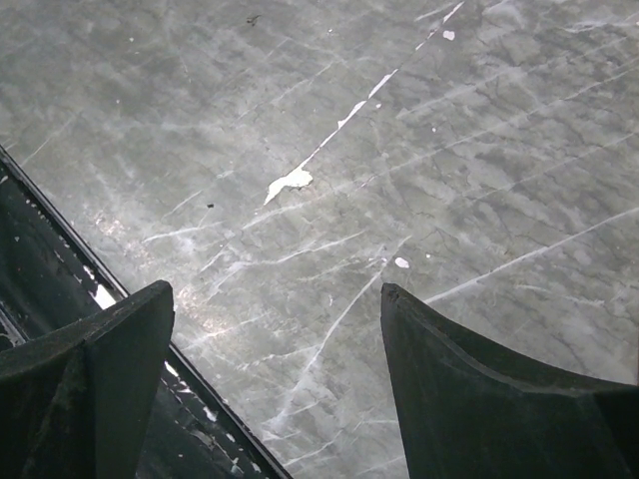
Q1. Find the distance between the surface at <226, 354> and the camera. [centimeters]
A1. 26.1 centimeters or so.

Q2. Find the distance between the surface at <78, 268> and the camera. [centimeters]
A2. 27.3 centimeters or so.

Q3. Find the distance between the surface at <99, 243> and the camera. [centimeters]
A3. 27.5 centimeters or so.

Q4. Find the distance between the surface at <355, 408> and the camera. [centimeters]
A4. 25.1 centimeters or so.

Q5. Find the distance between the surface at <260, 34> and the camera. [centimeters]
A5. 28.0 centimeters or so.

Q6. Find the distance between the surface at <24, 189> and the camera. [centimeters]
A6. 28.3 centimeters or so.

